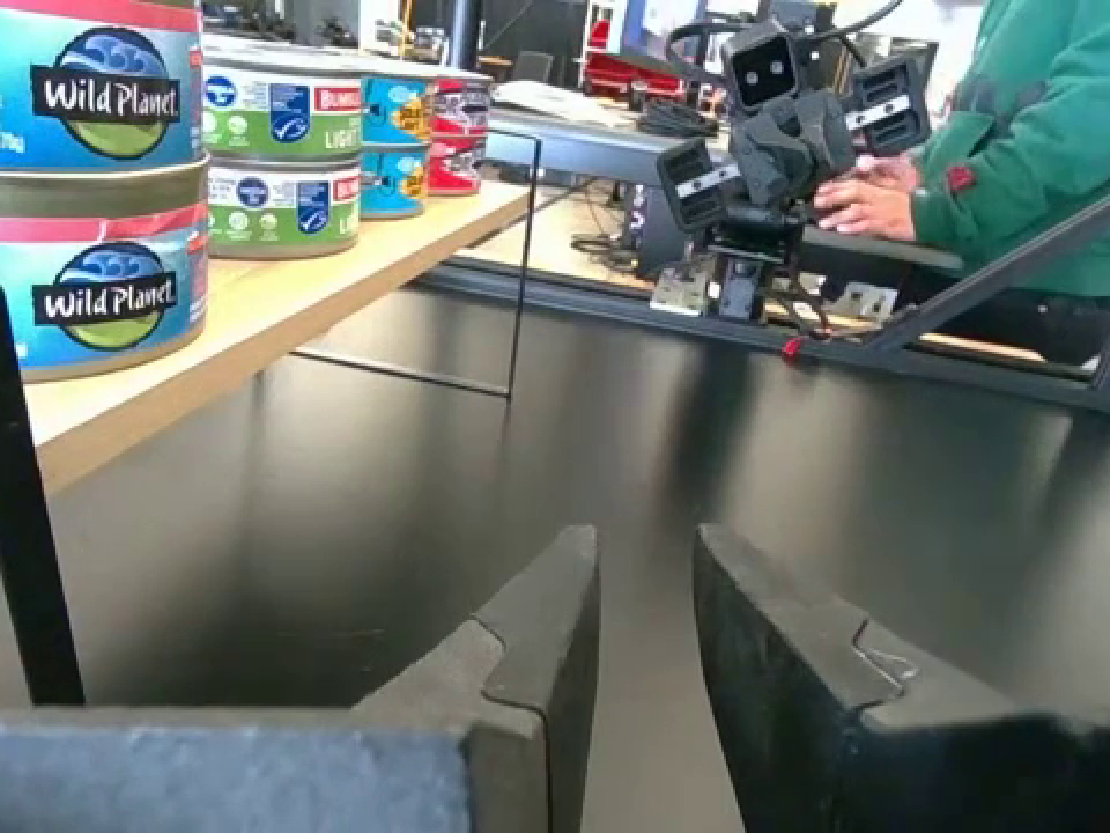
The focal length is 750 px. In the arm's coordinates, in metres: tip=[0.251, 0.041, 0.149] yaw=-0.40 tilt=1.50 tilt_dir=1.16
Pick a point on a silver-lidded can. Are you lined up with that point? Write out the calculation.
Silver-lidded can: pixel (283, 204)
Where the gripper would land if it went straight down: below the picture
Error right in the picture ≈ -0.116 m
Error up in the picture ≈ 0.177 m
Picture right, in the arm's axes = (cos(yaw), sin(yaw)) = (cos(-0.40), sin(-0.40)) = (0.921, -0.389)
Picture up, in the arm's axes = (-sin(yaw), cos(yaw)) = (0.389, 0.921)
Move = error right · picture right + error up · picture up = -0.116 · (0.921, -0.389) + 0.177 · (0.389, 0.921) = (-0.038, 0.208) m
New position = tip + move = (0.251, 0.041) + (-0.038, 0.208) = (0.213, 0.249) m
Length of the move = √((-0.038)² + 0.208²) = 0.211 m
Lined up (within 0.02 m)? 0.211 ≥ 0.02, so no
